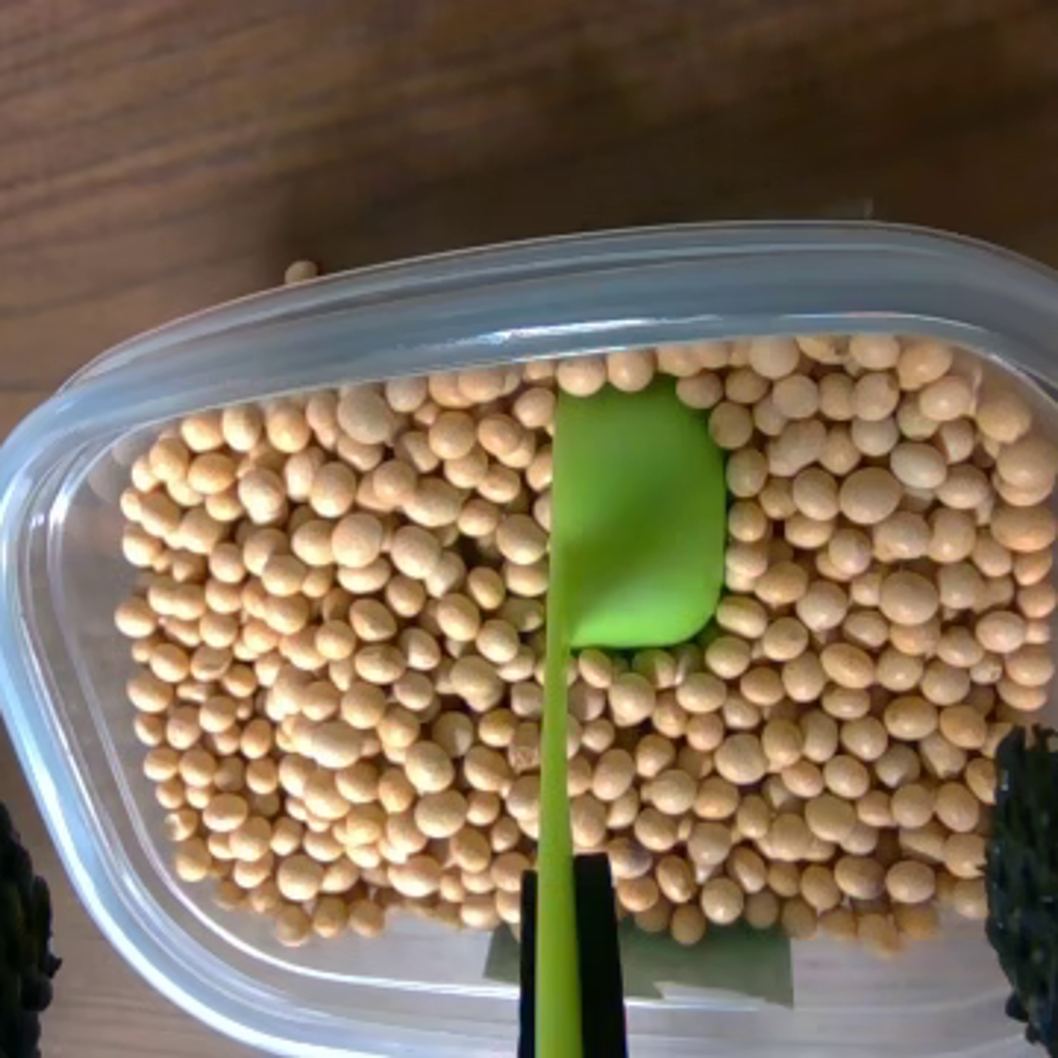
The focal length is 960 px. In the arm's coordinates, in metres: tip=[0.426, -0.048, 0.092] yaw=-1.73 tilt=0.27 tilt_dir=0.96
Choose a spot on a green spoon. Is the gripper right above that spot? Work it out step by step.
Green spoon: pixel (636, 583)
Spot straight below the gripper: (564, 657)
Offset right in the picture ≈ 0.011 m
Offset up in the picture ≈ 0.014 m
Picture right, in the arm's axes = (cos(yaw), sin(yaw)) = (cos(-1.73), sin(-1.73)) = (-0.159, -0.987)
Picture up, in the arm's axes = (-sin(yaw), cos(yaw)) = (0.987, -0.159)
Move = offset right × picture right + offset up × picture up = 0.011 × (-0.159, -0.987) + 0.014 × (0.987, -0.159) = (0.012, -0.013) m
Target = tip + move = (0.426, -0.048) + (0.012, -0.013) = (0.438, -0.061) m
Distance to move = √(0.012² + (-0.013)²) = 0.018 m
Lined up (within 0.02 m)? 0.018 < 0.02, so yes
